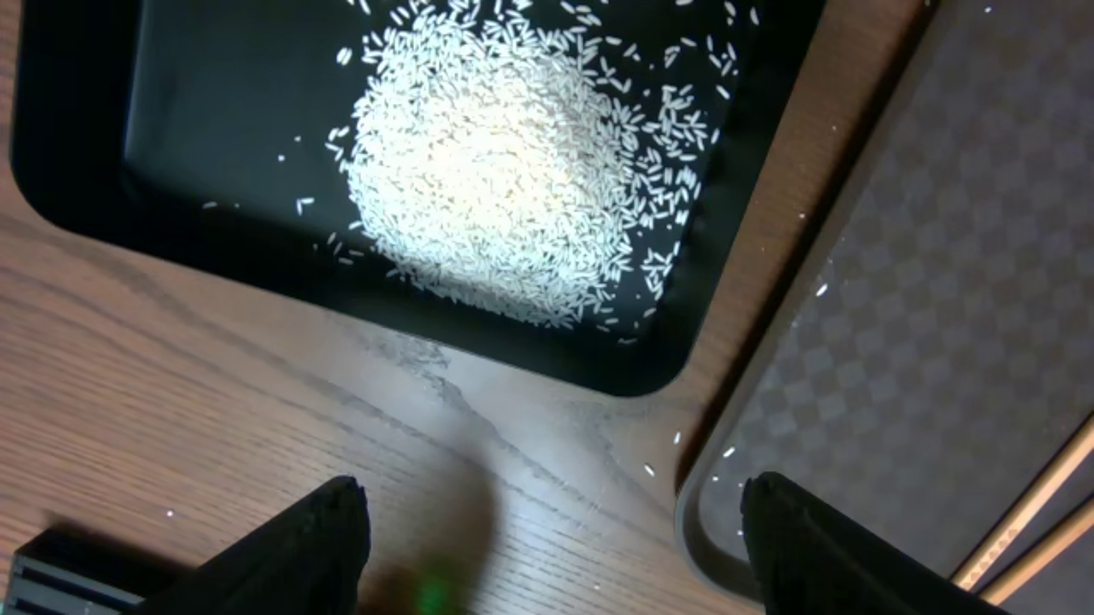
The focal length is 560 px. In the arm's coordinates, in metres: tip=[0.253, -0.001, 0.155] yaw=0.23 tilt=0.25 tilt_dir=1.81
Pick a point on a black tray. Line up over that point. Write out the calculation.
Black tray: pixel (207, 48)
Going straight down, the gripper lands at: (549, 309)
Offset right in the picture ≈ -0.147 m
Offset up in the picture ≈ 0.112 m
Picture right, in the arm's axes = (cos(yaw), sin(yaw)) = (cos(0.23), sin(0.23)) = (0.974, 0.228)
Picture up, in the arm's axes = (-sin(yaw), cos(yaw)) = (-0.228, 0.974)
Move = offset right × picture right + offset up × picture up = -0.147 × (0.974, 0.228) + 0.112 × (-0.228, 0.974) = (-0.169, 0.076) m
New position = tip + move = (0.253, -0.001) + (-0.169, 0.076) = (0.084, 0.075) m
Distance to move = √((-0.169)² + 0.076²) = 0.185 m
Lined up before the move (within 0.02 m)? 0.185 ≥ 0.02, so no
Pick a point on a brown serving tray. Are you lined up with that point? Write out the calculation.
Brown serving tray: pixel (913, 398)
Going straight down, the gripper lands at: (549, 309)
Offset right in the picture ≈ 0.174 m
Offset up in the picture ≈ -0.041 m
Picture right, in the arm's axes = (cos(yaw), sin(yaw)) = (cos(0.23), sin(0.23)) = (0.974, 0.228)
Picture up, in the arm's axes = (-sin(yaw), cos(yaw)) = (-0.228, 0.974)
Move = offset right × picture right + offset up × picture up = 0.174 × (0.974, 0.228) + (-0.041) × (-0.228, 0.974) = (0.179, 0.000) m
New position = tip + move = (0.253, -0.001) + (0.179, 0.000) = (0.432, -0.001) m
Distance to move = √(0.179² + 0.000²) = 0.179 m
Lined up (within 0.02 m)? 0.179 ≥ 0.02, so no
